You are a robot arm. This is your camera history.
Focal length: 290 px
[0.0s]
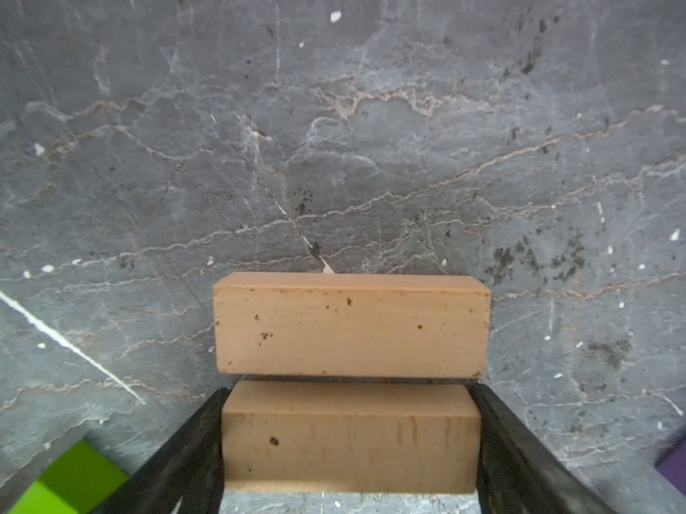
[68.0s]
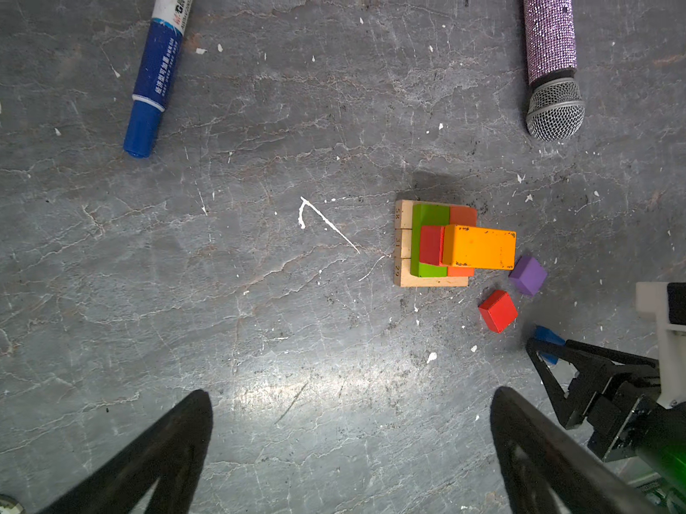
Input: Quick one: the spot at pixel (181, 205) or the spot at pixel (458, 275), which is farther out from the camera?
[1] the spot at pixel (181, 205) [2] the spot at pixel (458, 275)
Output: [2]
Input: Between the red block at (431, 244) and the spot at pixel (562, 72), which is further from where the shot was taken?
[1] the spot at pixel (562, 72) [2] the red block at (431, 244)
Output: [1]
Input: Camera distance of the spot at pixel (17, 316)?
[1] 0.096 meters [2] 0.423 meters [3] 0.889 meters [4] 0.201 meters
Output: [4]
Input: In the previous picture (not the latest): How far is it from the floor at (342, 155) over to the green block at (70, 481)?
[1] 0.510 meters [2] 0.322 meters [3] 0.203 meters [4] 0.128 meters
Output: [4]
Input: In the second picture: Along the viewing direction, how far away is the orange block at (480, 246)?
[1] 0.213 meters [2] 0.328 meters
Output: [1]
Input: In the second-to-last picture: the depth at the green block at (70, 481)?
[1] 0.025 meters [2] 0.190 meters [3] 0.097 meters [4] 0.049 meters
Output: [3]
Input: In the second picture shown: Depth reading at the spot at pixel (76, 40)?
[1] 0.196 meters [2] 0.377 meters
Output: [1]
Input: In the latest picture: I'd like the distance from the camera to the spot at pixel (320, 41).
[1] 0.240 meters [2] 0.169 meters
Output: [1]
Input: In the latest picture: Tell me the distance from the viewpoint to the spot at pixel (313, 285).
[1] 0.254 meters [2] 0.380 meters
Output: [1]
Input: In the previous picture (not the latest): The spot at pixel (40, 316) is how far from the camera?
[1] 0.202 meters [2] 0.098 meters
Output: [2]
